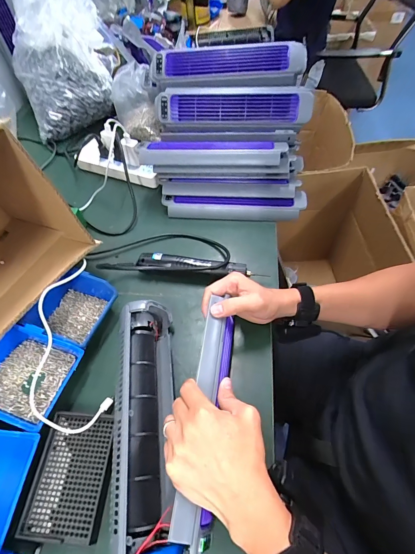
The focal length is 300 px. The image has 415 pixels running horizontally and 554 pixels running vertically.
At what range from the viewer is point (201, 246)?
1.981 ft

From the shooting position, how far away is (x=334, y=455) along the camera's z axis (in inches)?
17.89

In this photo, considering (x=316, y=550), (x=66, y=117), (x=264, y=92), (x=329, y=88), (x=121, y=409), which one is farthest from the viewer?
(x=329, y=88)

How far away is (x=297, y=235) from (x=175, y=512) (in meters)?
1.24

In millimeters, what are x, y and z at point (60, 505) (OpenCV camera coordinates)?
(-181, 281, 365)

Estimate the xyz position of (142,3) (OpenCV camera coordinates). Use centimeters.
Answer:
(-29.9, -125.6, 136.1)

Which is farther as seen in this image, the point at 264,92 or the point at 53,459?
the point at 264,92

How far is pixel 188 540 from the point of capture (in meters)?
0.29

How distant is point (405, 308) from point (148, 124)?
0.71m

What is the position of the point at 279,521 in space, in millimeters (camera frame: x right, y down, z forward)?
(64, 220, 267)

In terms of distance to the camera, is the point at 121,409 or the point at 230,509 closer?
the point at 230,509

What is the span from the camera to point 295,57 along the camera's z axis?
1.949ft

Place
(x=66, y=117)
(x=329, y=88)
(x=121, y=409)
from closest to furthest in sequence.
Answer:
(x=121, y=409) → (x=66, y=117) → (x=329, y=88)

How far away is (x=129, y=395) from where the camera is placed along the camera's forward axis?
1.232ft

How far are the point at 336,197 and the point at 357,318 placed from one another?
0.85 meters

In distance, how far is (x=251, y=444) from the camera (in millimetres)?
298

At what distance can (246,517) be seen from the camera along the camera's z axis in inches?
10.45

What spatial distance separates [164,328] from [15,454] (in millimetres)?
258

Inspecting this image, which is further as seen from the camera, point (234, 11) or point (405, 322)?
point (234, 11)

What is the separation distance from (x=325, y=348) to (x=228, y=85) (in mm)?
569

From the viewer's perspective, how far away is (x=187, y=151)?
23.22 inches

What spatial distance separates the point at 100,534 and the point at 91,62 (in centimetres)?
98.2

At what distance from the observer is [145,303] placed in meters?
0.44
